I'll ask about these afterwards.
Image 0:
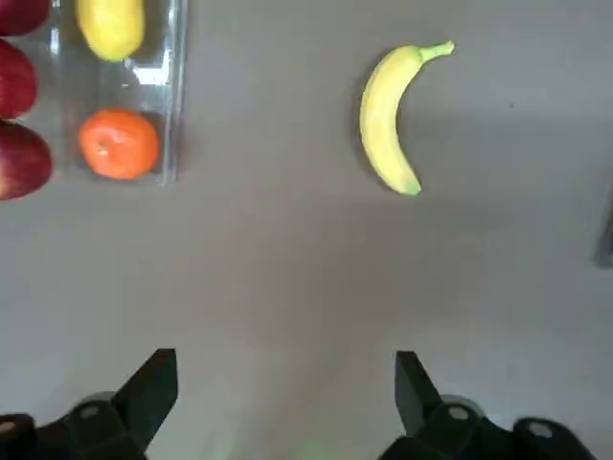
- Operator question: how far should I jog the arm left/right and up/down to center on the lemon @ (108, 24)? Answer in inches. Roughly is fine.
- left by 7 inches / up by 9 inches
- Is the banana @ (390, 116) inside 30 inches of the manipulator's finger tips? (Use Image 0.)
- yep
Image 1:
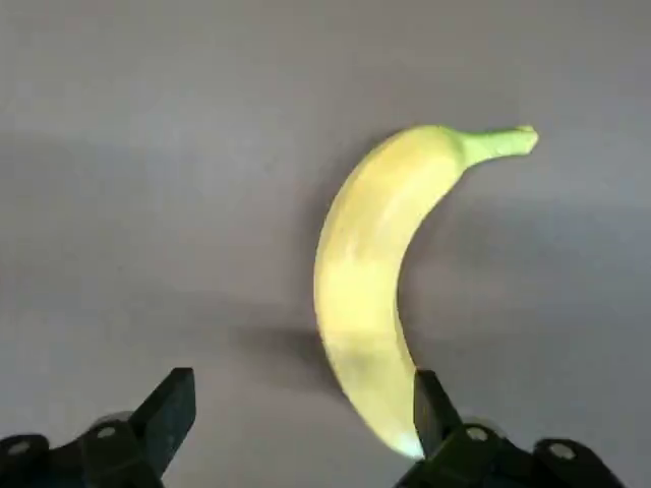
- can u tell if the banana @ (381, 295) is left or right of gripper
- right
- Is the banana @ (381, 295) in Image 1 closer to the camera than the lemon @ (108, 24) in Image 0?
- yep
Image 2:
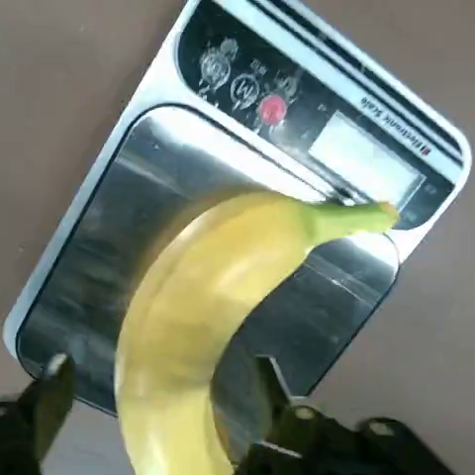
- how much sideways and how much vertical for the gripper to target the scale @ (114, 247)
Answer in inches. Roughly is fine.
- left by 1 inch / up by 2 inches
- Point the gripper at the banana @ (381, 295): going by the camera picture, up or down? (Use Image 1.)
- up
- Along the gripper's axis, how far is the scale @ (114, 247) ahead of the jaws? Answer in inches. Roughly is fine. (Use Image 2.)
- roughly 1 inch
